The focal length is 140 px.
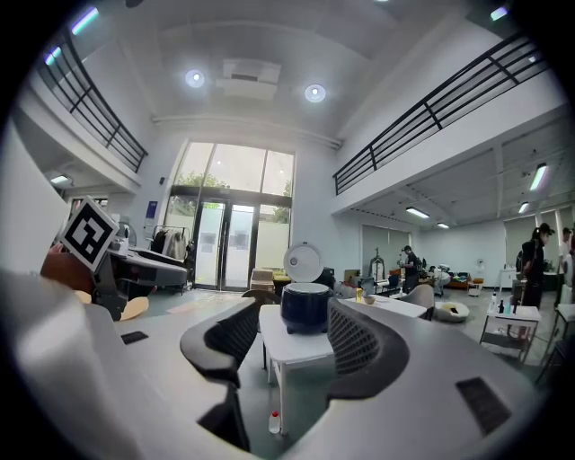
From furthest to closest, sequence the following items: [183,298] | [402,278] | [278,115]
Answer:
[402,278] > [278,115] > [183,298]

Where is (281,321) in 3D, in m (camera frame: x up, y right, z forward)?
(-0.542, -0.051, 0.762)

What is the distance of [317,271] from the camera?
0.897 metres

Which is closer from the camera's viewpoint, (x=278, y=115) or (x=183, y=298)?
(x=183, y=298)

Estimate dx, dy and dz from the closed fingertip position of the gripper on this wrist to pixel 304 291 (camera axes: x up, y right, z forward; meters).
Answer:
(-0.236, 0.079, 0.546)

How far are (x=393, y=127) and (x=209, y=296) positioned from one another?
595.7 cm

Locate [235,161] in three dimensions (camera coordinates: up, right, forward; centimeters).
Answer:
(244.9, -181.5, 409.0)

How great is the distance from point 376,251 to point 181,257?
617.4 centimetres

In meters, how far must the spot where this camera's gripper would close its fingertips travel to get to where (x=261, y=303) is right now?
1.750

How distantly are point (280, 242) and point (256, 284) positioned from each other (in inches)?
62.16

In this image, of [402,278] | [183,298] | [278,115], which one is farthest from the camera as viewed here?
[402,278]

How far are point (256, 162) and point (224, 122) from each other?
177.6 cm

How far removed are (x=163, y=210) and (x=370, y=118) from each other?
659.9 centimetres

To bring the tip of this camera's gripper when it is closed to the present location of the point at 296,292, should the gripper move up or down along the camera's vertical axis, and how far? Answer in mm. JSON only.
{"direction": "down", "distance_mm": 242}

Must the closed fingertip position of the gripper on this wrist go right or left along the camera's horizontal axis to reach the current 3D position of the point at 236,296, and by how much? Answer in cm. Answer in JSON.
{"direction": "left", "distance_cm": 142.8}

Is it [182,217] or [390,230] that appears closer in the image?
[182,217]

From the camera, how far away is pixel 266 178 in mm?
4253

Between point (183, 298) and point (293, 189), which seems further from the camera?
point (293, 189)

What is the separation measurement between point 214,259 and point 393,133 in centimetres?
556.5

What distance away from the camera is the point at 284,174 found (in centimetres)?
441.5

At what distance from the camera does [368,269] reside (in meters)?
4.452

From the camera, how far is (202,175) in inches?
149.36

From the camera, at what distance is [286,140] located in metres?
4.360

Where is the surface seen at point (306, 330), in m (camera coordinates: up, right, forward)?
(-0.466, 0.082, 0.578)

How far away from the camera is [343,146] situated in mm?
4150

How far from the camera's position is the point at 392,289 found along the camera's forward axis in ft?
14.054

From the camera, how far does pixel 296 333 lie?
620mm
